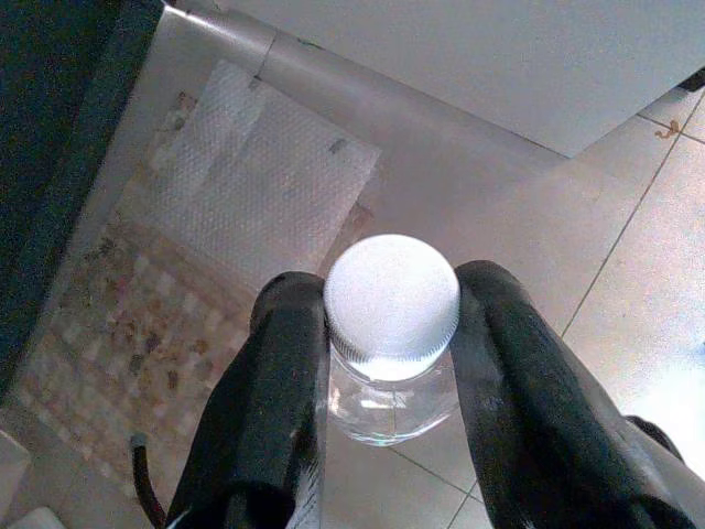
<question>Depth difference? pixel [192, 196] vs. pixel [410, 337].
[1] 65.0 cm
[2] 43.1 cm
[3] 98.0 cm</question>
<answer>[1]</answer>
<question>Depth difference? the patterned mat at pixel [166, 309] vs. pixel [462, 223].
[1] 5.8 cm
[2] 10.4 cm</question>
<answer>[2]</answer>
<question>Depth difference? pixel [57, 320] vs. pixel [328, 128].
[1] 89.4 cm
[2] 22.8 cm
[3] 11.5 cm
[4] 45.2 cm</question>
<answer>[3]</answer>
<question>How much distance separates the camera from pixel [119, 224]?
[1] 263.7 cm
[2] 142.3 cm
[3] 76.8 cm
[4] 41.5 cm</question>
<answer>[3]</answer>
<question>Where along the depth axis is pixel [82, 405], counting from the camera?
[1] 79.3 cm
[2] 36.8 cm</question>
<answer>[1]</answer>
<question>For the log: distance between pixel [119, 224] and the patterned mat at pixel [166, 309]?
[1] 24.6 cm
[2] 35.4 cm
[3] 17.1 cm
[4] 11.9 cm</question>
<answer>[3]</answer>
